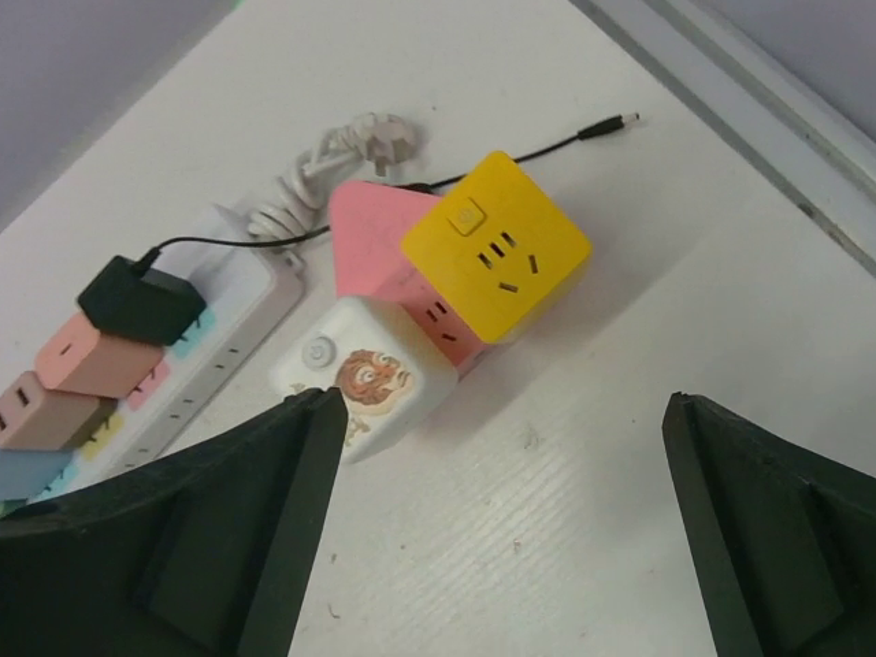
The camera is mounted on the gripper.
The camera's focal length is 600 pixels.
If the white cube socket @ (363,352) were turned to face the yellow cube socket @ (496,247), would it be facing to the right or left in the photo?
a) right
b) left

a

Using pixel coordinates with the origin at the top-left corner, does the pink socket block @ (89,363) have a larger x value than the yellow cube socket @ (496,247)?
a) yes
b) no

b

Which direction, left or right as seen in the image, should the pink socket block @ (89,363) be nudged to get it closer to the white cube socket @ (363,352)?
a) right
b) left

a

